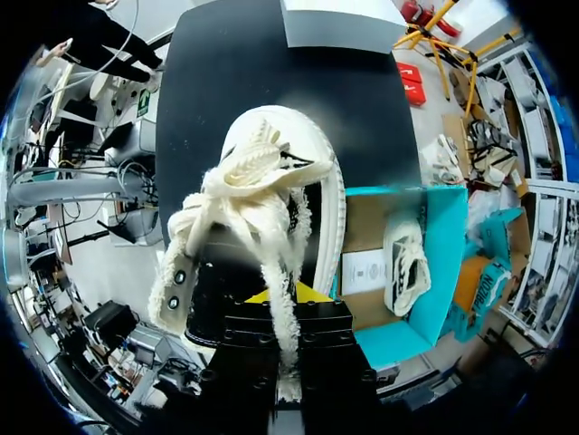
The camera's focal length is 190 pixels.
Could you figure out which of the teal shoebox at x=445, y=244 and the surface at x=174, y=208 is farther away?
The surface at x=174, y=208.
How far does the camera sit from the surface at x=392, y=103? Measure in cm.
37.4 centimetres.
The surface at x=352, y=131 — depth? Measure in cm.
38.9 centimetres.
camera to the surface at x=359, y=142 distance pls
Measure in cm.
39.2 centimetres.
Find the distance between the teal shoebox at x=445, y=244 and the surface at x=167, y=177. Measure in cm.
67.9 centimetres.
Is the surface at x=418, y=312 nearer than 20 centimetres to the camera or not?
No.
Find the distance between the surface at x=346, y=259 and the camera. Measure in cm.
42.9 centimetres.
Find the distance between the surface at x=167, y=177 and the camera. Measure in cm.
40.9 centimetres.
